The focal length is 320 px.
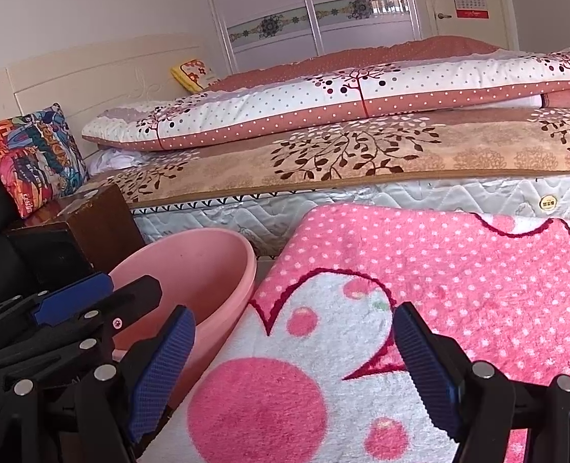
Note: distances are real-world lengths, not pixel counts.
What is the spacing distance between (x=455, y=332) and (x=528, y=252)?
14.0cm

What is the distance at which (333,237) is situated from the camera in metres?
0.38

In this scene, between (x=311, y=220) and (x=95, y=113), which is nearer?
(x=311, y=220)

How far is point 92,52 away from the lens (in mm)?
1161

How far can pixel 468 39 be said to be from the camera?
1283 mm

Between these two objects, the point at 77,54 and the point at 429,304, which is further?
the point at 77,54

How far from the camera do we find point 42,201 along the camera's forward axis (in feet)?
2.63

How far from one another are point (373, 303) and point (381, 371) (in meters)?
0.07

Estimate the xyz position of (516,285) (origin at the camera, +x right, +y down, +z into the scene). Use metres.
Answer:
(0.223, 0.053, 0.242)

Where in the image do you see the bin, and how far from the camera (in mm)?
[191,278], 462 mm

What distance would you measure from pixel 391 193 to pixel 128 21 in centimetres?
180.9

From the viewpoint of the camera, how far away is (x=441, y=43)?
1.33 meters

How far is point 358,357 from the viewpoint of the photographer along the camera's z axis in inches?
9.43

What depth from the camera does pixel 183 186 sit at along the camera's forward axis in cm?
72.3

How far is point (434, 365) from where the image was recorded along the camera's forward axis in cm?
8.1

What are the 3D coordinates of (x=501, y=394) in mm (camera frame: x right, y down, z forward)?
(56, 43, 61)

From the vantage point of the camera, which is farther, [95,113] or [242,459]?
[95,113]

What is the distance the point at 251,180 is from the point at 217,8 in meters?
2.69

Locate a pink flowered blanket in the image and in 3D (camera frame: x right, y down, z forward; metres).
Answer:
[504, 278], at (0.215, 0.047, 0.254)
